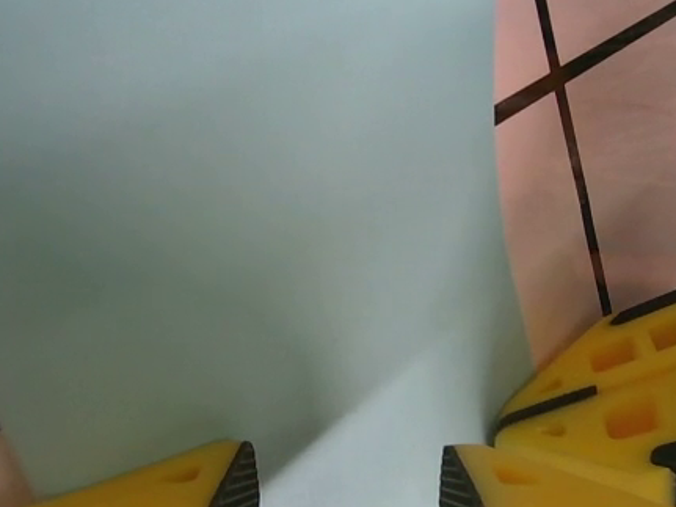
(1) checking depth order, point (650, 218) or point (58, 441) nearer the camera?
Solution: Point (58, 441)
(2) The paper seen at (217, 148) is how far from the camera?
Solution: 88 mm
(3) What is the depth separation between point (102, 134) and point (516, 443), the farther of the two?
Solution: 45 mm
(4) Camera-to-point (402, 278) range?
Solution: 113 mm
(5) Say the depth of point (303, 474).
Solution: 103 mm
